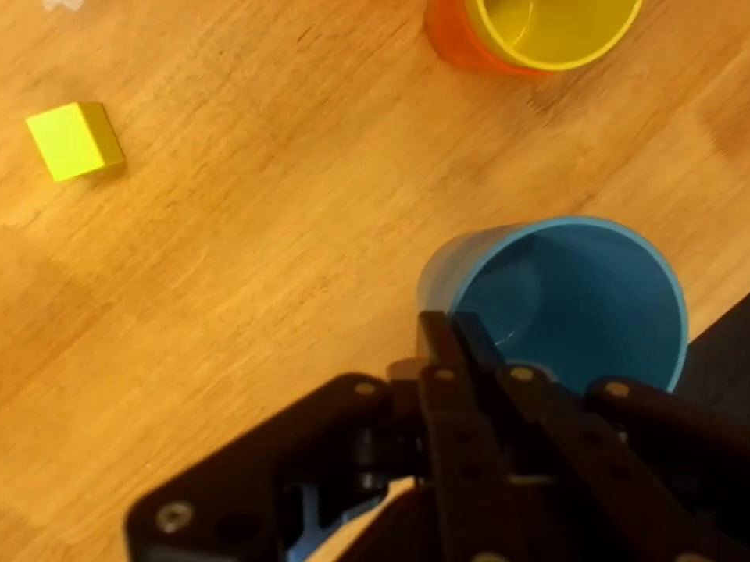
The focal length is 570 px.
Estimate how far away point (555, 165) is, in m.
0.37
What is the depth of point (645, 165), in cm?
38.0
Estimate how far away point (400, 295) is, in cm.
38.0
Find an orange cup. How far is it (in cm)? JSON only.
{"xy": [460, 48], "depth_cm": 30.3}
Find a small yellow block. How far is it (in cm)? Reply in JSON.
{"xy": [71, 129], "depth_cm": 29.7}
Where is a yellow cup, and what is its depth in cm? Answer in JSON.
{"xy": [550, 36], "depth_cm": 30.3}
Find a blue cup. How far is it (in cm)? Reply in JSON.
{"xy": [564, 282], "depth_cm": 22.2}
